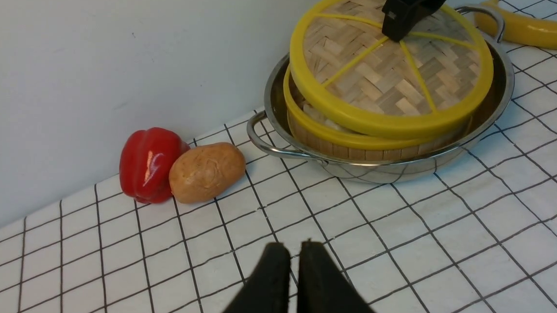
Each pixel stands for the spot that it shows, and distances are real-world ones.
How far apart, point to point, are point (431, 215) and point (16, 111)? The distance is about 46.7 cm.
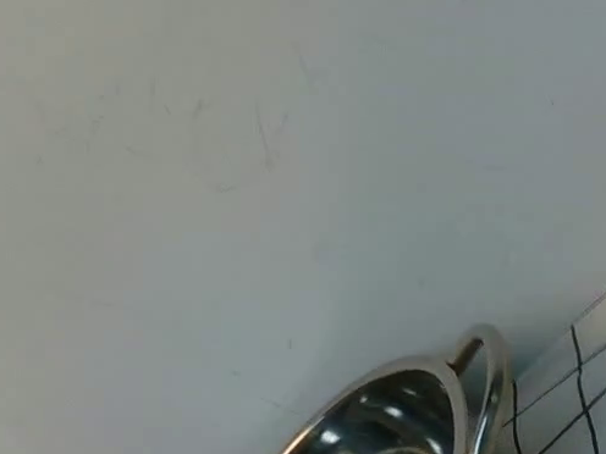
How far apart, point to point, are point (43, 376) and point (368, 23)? The distance is about 28.1 cm.
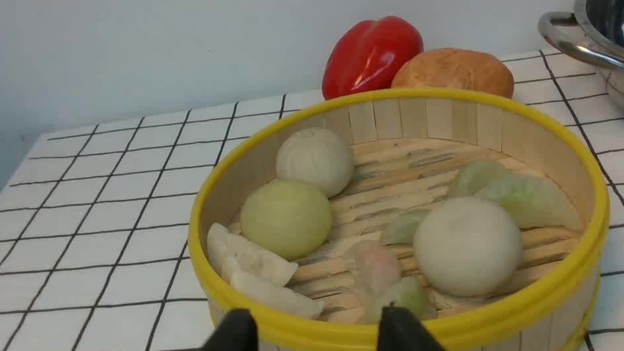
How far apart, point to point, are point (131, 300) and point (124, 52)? The distance is about 28.4 cm.
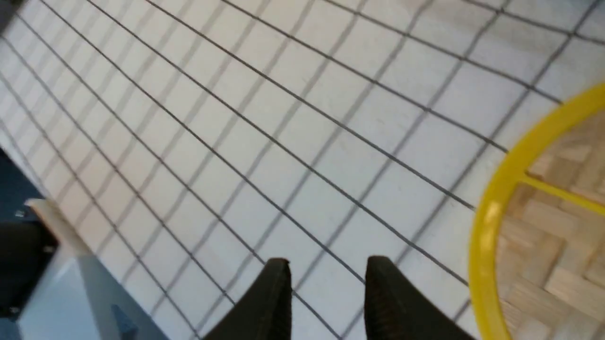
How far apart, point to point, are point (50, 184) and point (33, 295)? The distance is about 12.7 cm.
